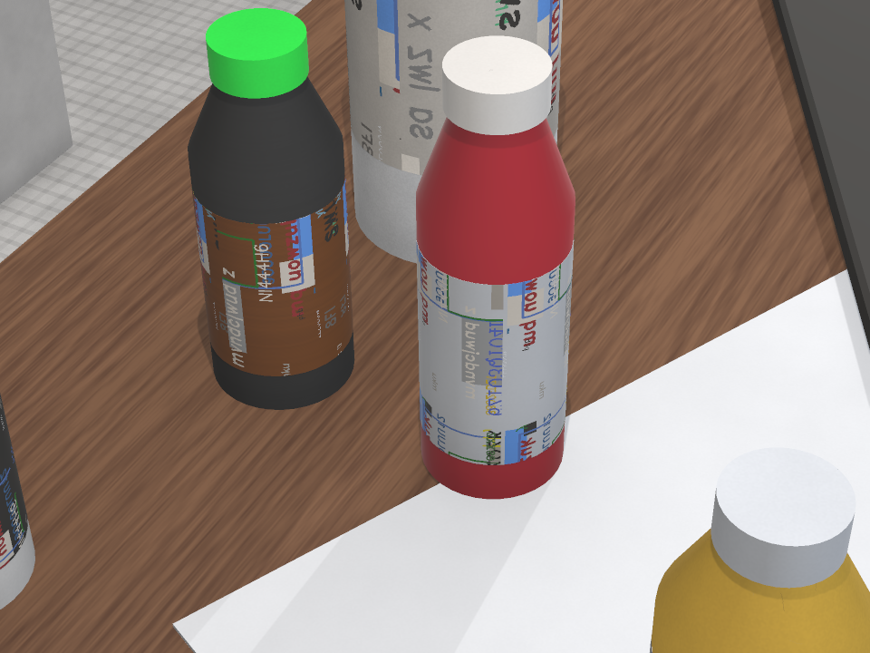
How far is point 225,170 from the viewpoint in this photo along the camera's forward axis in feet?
1.796

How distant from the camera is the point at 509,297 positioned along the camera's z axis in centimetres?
51.8

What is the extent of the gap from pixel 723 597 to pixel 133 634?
0.203 m

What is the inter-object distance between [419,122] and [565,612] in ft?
0.602

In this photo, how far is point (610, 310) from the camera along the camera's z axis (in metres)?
0.642

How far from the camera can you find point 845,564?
0.402 meters

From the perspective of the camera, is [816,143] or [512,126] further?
[816,143]

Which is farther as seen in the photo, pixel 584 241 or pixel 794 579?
pixel 584 241

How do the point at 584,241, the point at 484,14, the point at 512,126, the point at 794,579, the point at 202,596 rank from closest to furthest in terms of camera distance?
the point at 794,579 < the point at 512,126 < the point at 202,596 < the point at 484,14 < the point at 584,241

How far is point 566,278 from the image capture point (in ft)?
1.736

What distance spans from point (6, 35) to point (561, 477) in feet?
4.875

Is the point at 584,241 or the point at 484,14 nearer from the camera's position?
the point at 484,14

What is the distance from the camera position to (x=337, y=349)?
1.971 ft

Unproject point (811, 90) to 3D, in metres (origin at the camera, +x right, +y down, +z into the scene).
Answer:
(0.150, -0.094, 0.725)

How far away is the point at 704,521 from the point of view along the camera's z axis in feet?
1.842

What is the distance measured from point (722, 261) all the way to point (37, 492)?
258 mm

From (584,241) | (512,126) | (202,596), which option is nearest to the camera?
(512,126)

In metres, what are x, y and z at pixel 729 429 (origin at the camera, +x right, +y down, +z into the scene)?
(0.096, 0.034, 0.593)

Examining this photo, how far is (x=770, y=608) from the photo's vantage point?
394 mm

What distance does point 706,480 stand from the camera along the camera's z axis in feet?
1.886

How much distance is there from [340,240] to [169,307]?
0.096 metres

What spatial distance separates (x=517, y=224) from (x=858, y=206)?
21.0cm

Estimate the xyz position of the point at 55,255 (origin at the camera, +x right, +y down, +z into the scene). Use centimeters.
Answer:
(-14.0, -2.6, 67.0)
